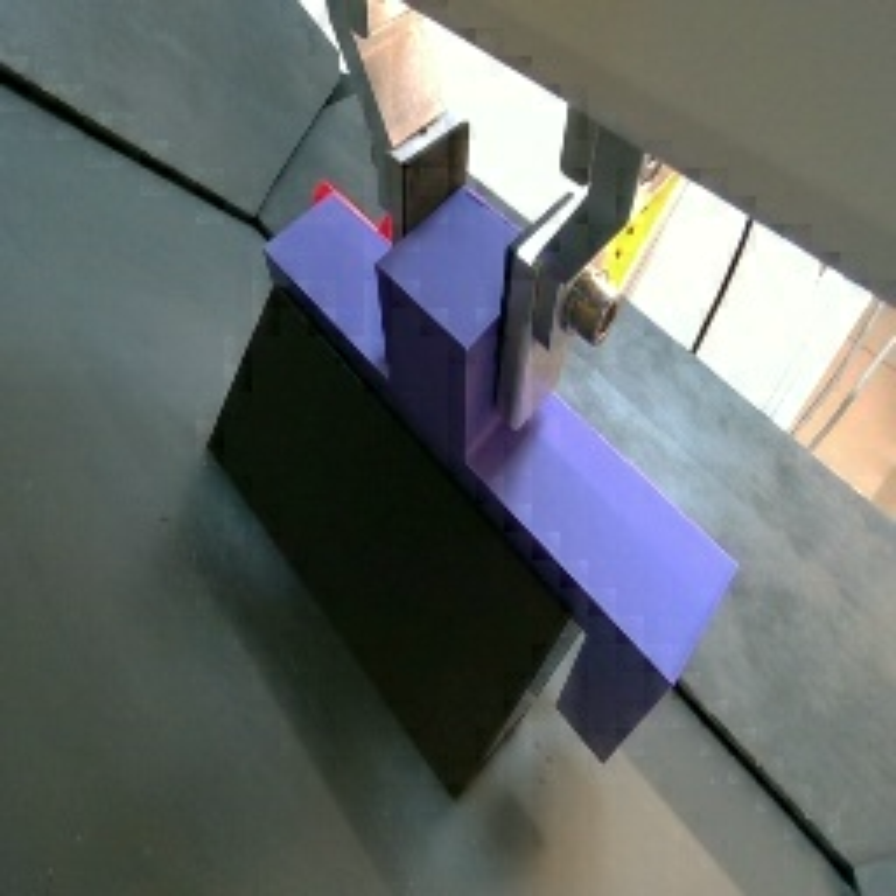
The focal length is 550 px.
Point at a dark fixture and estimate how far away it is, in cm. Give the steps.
Pixel: (351, 596)
Endpoints: (311, 589), (445, 476)
Size in pixels = √((445 - 311)² + (589 - 476)²) = 175 px
Real size ≈ 5.0 cm
Distance = focal length × real size / size in pixels = 550 × 5.0 / 175 = 15.7 cm
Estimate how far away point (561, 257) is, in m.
0.109
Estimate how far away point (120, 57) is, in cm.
38.0
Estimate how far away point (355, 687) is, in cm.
15.0
